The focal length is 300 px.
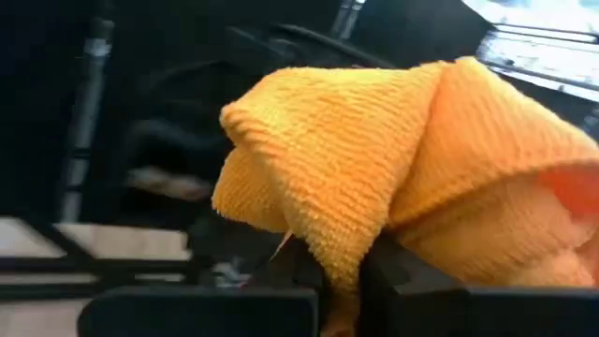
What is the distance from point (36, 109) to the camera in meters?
0.847

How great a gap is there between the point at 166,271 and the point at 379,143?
0.581 meters

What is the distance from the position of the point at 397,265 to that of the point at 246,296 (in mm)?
42

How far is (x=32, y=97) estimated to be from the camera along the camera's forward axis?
0.836m

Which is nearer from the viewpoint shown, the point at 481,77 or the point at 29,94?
the point at 481,77

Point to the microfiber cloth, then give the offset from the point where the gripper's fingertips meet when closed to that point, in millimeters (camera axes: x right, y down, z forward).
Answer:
(402, 151), offset (17, -24, -27)

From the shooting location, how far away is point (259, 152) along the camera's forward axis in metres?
0.079

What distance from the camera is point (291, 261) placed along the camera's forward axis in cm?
6.8

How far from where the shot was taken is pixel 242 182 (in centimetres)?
9.0

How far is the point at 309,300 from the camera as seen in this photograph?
0.035 m

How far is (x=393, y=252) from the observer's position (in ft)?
0.239

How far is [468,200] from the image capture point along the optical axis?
0.259 feet

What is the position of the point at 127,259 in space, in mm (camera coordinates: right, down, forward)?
(-311, 161, 545)

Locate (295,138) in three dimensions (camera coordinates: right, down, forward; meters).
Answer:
(-0.001, -0.009, 0.081)

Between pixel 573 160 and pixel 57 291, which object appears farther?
pixel 57 291

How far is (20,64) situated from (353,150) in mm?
1088

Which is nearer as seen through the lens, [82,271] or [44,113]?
[82,271]

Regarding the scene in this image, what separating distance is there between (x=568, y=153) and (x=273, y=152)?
70 mm
